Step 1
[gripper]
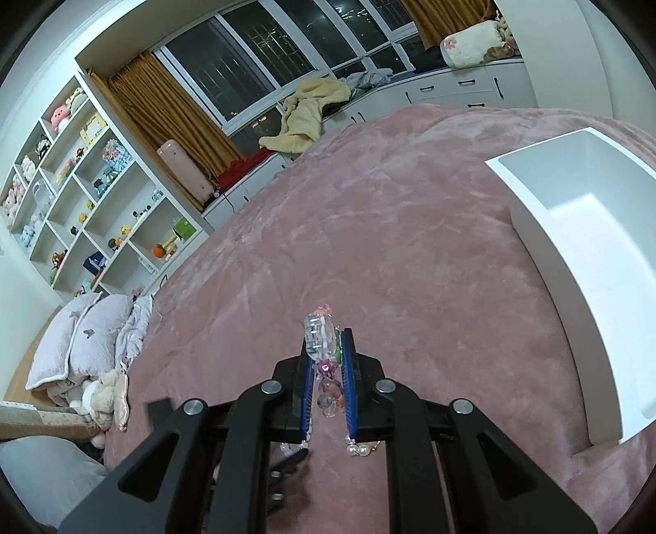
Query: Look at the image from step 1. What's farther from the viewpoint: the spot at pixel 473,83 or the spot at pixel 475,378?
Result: The spot at pixel 473,83 is more distant.
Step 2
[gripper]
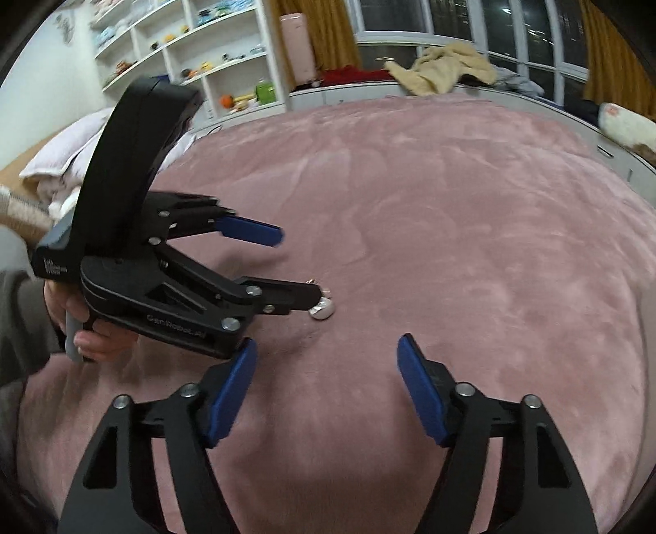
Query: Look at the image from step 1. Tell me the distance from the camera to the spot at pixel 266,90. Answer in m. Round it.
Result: The spot at pixel 266,90 sits about 1.88 m away.
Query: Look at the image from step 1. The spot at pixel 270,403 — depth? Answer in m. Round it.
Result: Around 0.07 m.
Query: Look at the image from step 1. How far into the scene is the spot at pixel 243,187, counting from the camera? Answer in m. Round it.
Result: I'd estimate 1.61 m.
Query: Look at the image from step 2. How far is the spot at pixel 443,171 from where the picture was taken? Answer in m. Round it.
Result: I'd say 0.28 m.
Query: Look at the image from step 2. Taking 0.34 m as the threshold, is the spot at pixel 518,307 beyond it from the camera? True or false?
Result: False.
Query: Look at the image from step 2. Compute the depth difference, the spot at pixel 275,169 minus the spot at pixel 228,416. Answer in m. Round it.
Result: I'd say 0.29 m.
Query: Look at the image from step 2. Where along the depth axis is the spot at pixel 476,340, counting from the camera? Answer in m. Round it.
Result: The spot at pixel 476,340 sits about 0.14 m away.
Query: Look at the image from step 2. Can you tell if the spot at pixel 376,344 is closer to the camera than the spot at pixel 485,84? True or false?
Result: True.
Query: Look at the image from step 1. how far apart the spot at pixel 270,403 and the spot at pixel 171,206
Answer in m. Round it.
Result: Just about 1.48 m.
